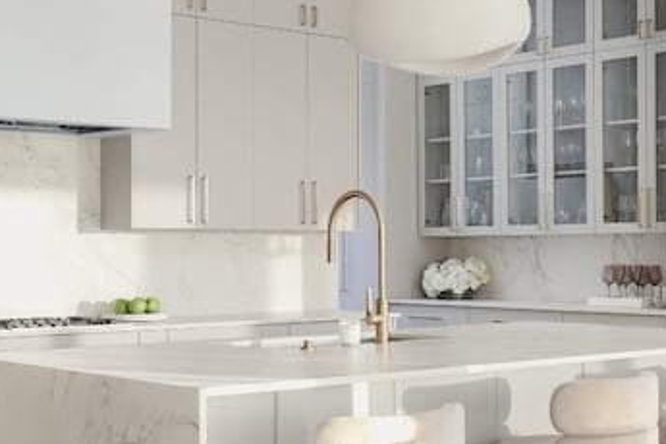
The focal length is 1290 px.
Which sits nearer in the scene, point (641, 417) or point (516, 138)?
point (641, 417)

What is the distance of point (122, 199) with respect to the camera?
19.2 ft

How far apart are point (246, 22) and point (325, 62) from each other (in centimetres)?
52

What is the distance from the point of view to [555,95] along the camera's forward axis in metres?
7.27

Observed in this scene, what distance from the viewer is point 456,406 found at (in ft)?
9.68

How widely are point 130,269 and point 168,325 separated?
0.65m

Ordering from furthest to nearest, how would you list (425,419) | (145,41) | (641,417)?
(145,41), (641,417), (425,419)

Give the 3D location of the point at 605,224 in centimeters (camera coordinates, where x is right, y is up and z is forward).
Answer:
(149, -2, 698)

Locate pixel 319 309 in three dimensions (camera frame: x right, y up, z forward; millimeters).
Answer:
(-69, -454, 6647)

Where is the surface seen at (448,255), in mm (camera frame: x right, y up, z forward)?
(752, -219, 8323)

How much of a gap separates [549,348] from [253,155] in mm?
2743

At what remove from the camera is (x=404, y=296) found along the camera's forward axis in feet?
26.3

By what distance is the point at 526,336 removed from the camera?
13.9 ft

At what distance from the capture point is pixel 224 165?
6112mm

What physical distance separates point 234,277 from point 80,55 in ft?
5.25

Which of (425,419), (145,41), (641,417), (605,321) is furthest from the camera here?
(605,321)

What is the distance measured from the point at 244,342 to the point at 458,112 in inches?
164

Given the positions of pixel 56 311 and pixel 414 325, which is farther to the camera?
pixel 414 325

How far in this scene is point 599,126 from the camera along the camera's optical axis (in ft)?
23.0

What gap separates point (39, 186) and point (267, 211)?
109cm

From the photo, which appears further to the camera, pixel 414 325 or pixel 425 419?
pixel 414 325

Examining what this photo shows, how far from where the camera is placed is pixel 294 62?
6398 millimetres

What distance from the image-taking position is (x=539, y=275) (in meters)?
7.82
